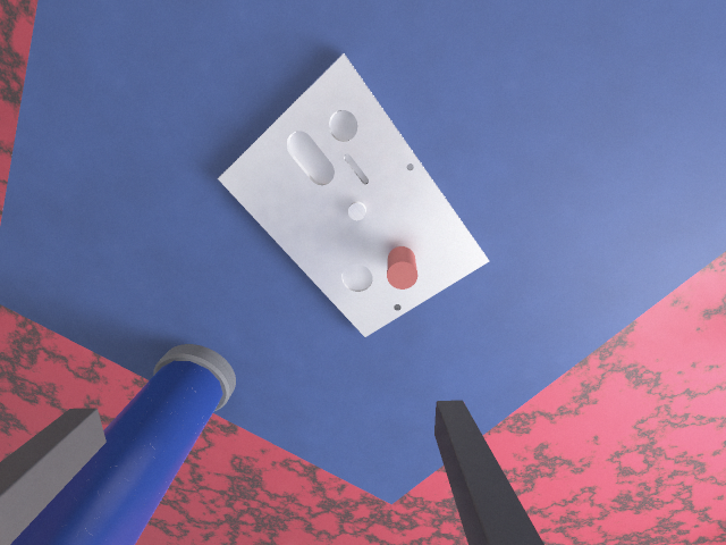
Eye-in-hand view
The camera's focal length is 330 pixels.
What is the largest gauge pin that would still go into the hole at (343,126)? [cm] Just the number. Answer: 2
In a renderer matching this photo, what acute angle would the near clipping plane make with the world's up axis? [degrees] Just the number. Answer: 64
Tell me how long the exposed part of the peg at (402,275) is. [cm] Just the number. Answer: 3
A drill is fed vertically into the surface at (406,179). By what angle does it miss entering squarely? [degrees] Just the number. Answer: 0
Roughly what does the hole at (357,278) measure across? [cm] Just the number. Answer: 3
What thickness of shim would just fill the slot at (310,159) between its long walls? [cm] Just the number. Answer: 2
